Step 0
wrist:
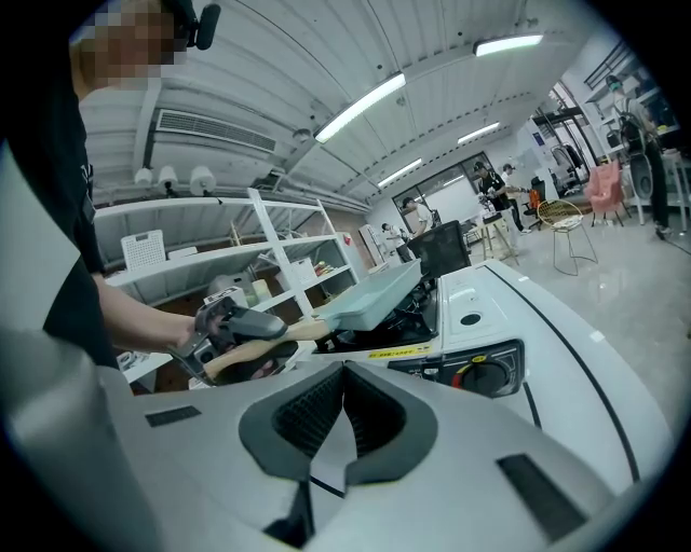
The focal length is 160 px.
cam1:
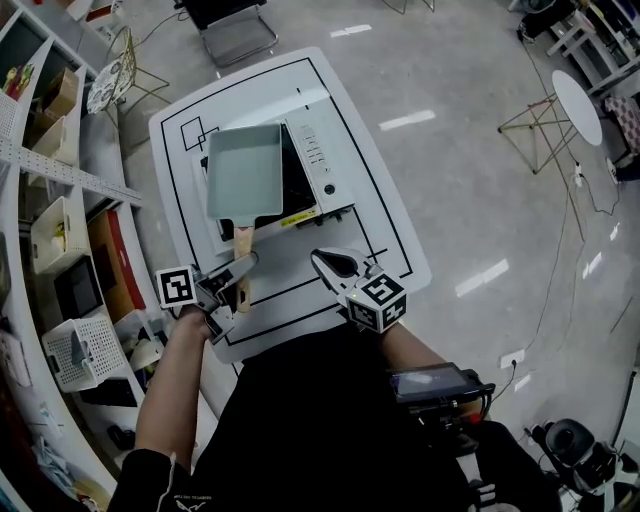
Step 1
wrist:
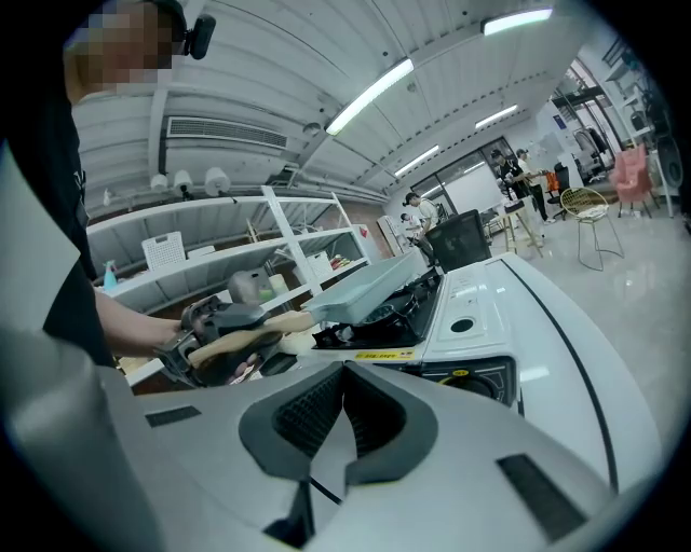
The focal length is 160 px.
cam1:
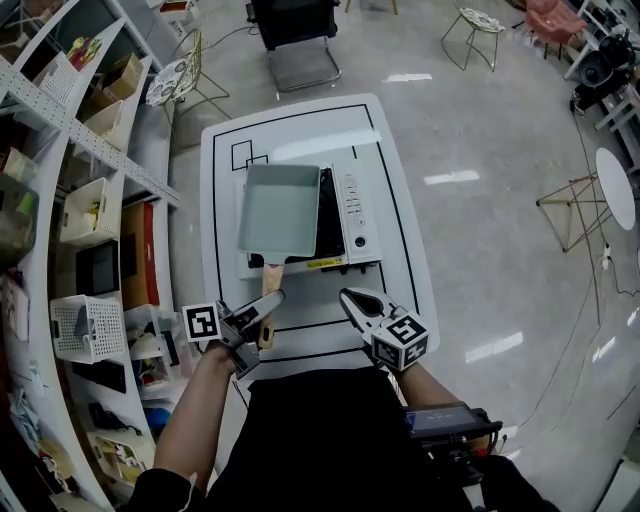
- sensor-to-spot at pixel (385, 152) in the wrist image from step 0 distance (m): 3.02
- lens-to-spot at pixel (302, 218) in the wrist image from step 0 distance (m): 2.03
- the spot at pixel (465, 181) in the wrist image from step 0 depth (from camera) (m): 3.78
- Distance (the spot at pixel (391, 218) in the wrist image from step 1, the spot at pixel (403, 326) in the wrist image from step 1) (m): 4.51
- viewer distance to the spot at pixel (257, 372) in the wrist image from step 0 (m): 0.17
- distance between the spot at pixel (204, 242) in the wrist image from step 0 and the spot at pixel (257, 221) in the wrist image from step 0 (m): 0.57
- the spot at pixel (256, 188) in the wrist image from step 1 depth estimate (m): 1.76
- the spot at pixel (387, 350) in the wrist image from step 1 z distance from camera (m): 0.18
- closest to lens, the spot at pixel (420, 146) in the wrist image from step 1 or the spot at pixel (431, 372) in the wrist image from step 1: spot at pixel (431, 372) in the wrist image from step 1
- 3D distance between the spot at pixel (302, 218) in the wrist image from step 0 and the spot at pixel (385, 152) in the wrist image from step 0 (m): 2.65
